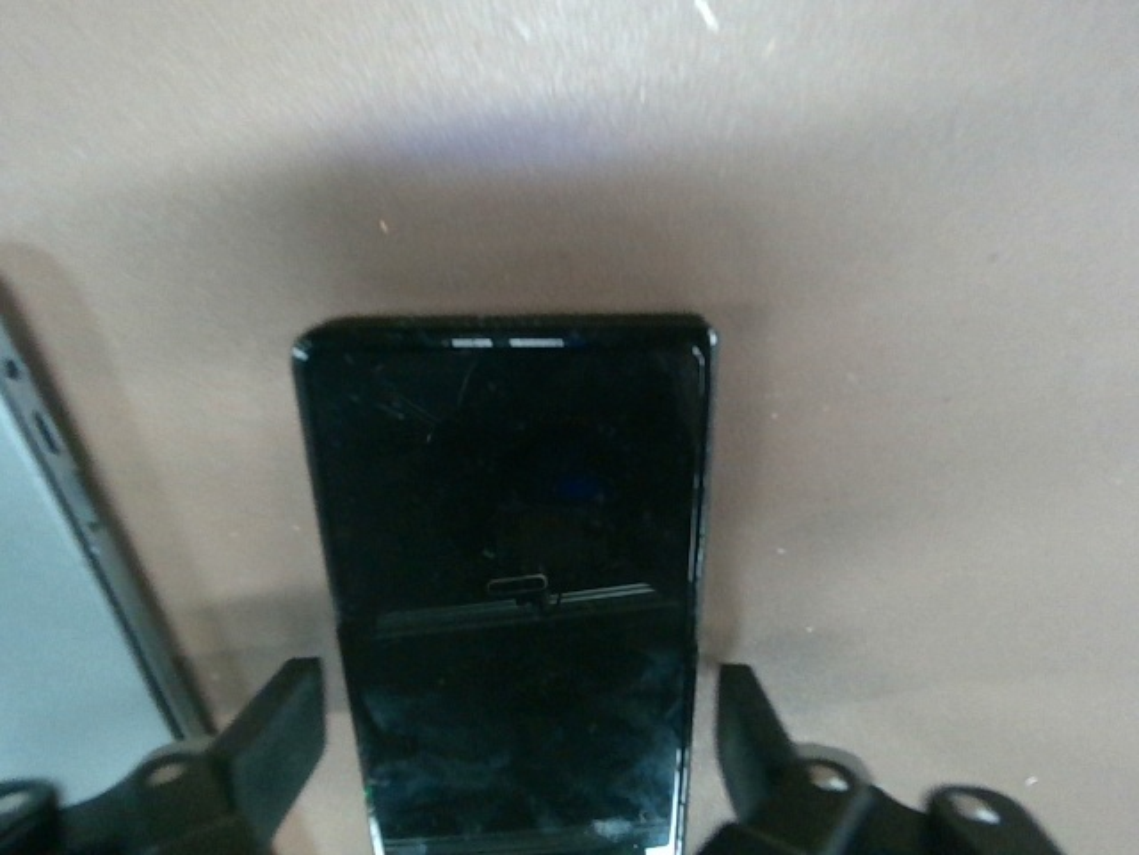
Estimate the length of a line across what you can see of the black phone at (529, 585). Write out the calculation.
True span ≈ 6.7 cm
Endpoints: (330, 585), (696, 585)
Span in pixels = 696 - 330 = 366 px
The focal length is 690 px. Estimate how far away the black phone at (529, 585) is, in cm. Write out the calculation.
Depth = focal length · true span / span in pixels = 690 · 6.7 / 366 = 12.6 cm
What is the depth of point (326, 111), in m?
0.107
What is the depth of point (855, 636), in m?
0.144
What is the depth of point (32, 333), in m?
0.122
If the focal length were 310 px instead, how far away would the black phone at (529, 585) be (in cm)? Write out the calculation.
Depth = focal length · true span / span in pixels = 310 · 6.7 / 366 = 5.7 cm
